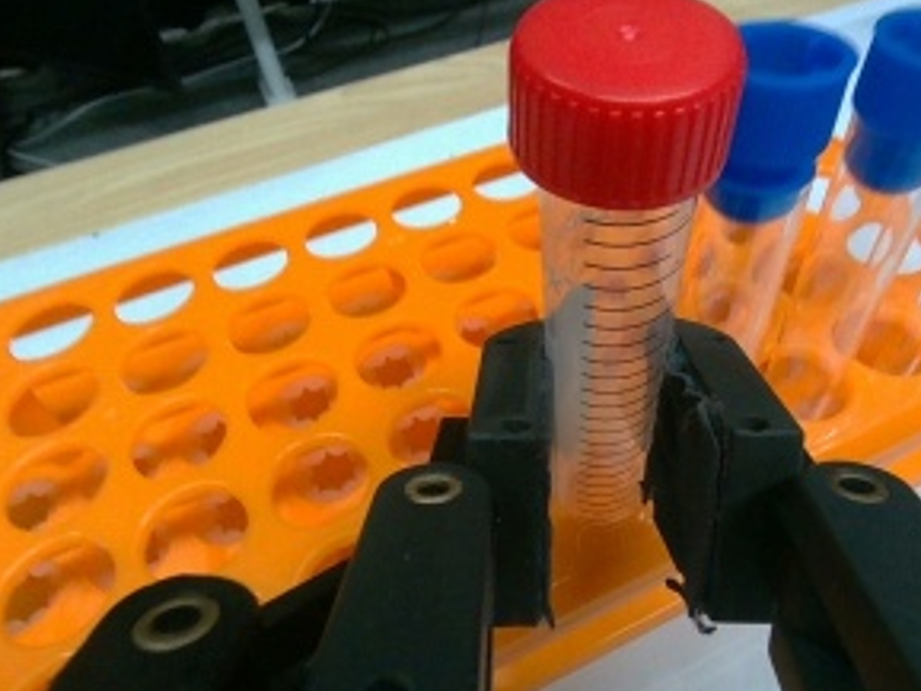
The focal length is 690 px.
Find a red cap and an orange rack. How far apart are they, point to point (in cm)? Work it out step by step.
Red cap: at (626, 49), depth: about 5.0 cm
Orange rack: at (141, 428), depth: about 13.6 cm
Offset in the image plane: about 9.2 cm
Depth offset = 13.6 - 5.0 = 8.6 cm
Total distance = sqrt(offset in the image plane^2 + depth offset^2) = sqrt(9.2^2 + 8.6^2) = 12.6 cm
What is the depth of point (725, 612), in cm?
8.3
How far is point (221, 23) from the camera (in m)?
1.847
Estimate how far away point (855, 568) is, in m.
0.059
